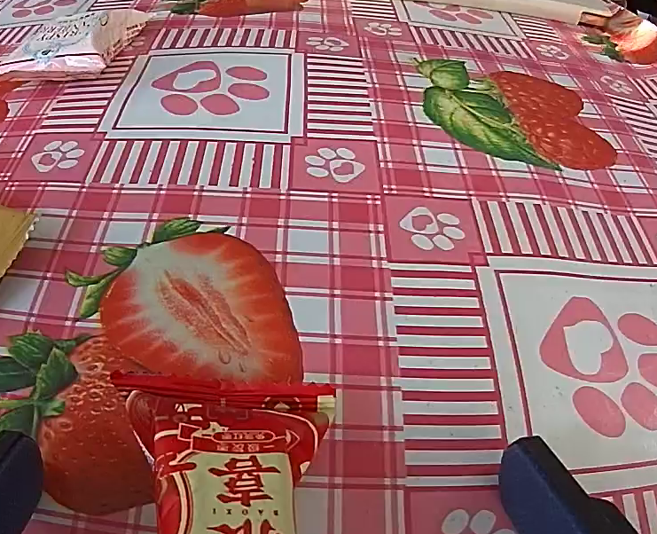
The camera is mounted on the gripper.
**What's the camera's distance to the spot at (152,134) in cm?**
18.4 cm

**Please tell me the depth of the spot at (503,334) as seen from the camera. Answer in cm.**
13.9 cm

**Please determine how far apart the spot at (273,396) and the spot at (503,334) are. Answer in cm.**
6.7 cm

